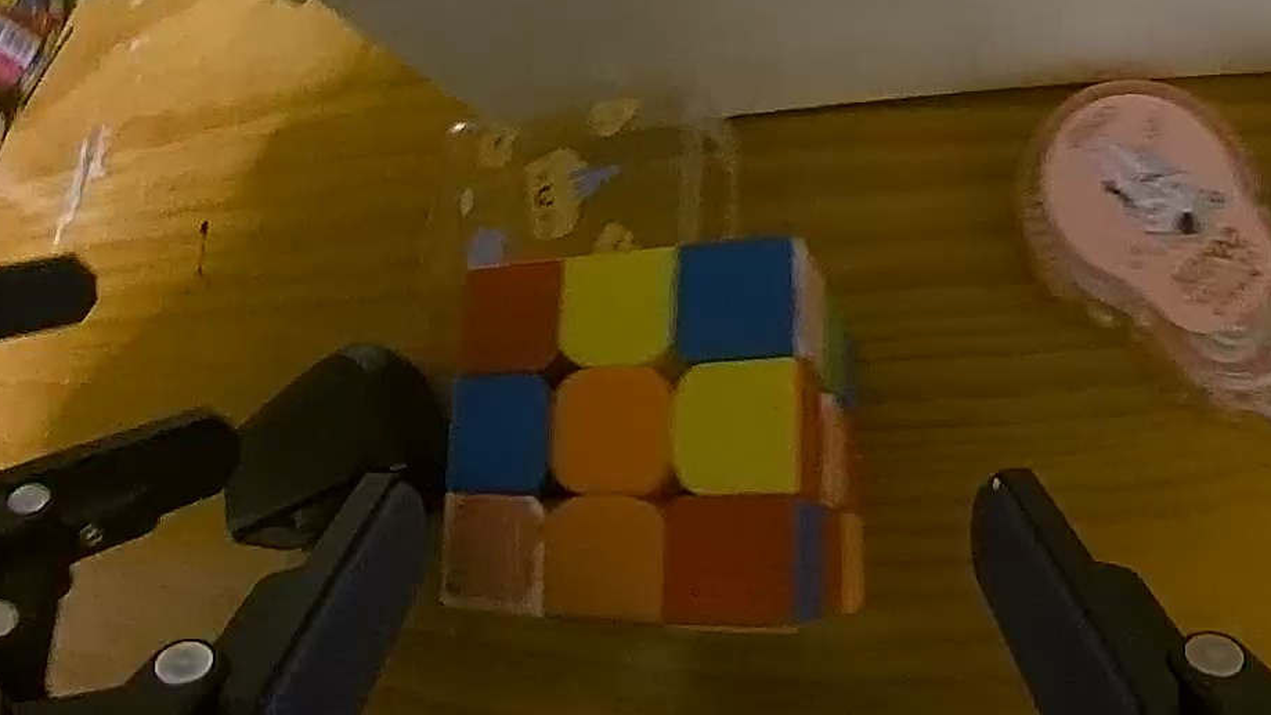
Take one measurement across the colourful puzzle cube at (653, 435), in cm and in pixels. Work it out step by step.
Actual span: about 5.2 cm
Opposite edges: (653, 251), (653, 620)
Span in pixels = 620 - 251 = 369 px
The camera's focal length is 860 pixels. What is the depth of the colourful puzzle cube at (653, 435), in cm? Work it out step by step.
Depth = focal length * actual span / span in pixels = 860 * 5.2 / 369 = 12.1 cm
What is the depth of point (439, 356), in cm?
19.8
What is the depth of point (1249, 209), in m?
0.132
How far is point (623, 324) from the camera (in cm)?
12.3
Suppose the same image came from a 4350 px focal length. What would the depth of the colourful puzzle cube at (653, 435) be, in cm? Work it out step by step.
Depth = focal length * actual span / span in pixels = 4350 * 5.2 / 369 = 61.3 cm
